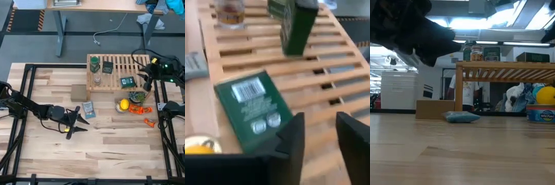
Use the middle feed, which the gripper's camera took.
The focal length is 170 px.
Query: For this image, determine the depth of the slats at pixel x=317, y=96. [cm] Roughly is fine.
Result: 23
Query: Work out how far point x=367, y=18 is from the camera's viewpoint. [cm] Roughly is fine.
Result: 210
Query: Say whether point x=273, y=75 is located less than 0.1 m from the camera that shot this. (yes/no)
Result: no
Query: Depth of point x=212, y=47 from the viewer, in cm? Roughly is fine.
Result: 25
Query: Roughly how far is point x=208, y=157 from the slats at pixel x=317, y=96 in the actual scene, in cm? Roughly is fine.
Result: 20
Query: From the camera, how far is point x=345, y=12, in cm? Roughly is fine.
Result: 207
